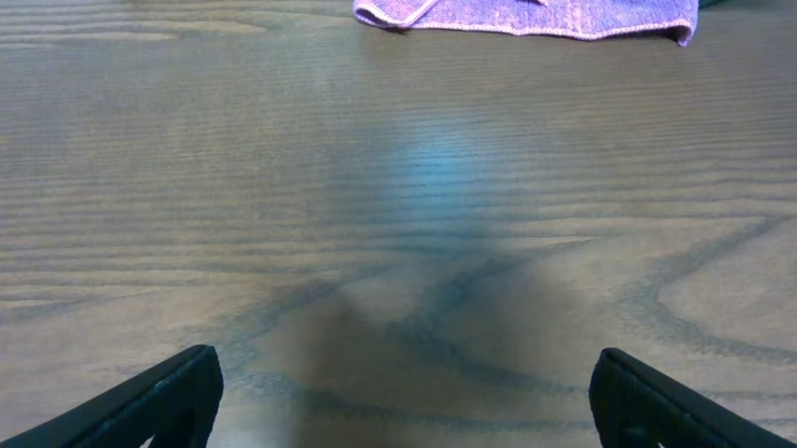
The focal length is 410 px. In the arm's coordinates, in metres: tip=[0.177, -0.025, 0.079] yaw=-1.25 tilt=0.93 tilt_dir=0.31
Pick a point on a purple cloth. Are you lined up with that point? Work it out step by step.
Purple cloth: at (582, 19)
Going straight down, the gripper lands at: (394, 396)
Gap right in the image ≈ 0.128 m
Gap up in the image ≈ 0.245 m
Image right, in the arm's axes = (cos(yaw), sin(yaw)) = (cos(-1.25), sin(-1.25)) = (0.315, -0.949)
Image up, in the arm's axes = (-sin(yaw), cos(yaw)) = (0.949, 0.315)
Move = gap right × image right + gap up × image up = 0.128 × (0.315, -0.949) + 0.245 × (0.949, 0.315) = (0.273, -0.044) m
New position = tip + move = (0.177, -0.025) + (0.273, -0.044) = (0.450, -0.069) m
Distance to move = √(0.273² + (-0.044)²) = 0.277 m
Lined up (within 0.02 m)? 0.277 ≥ 0.02, so no
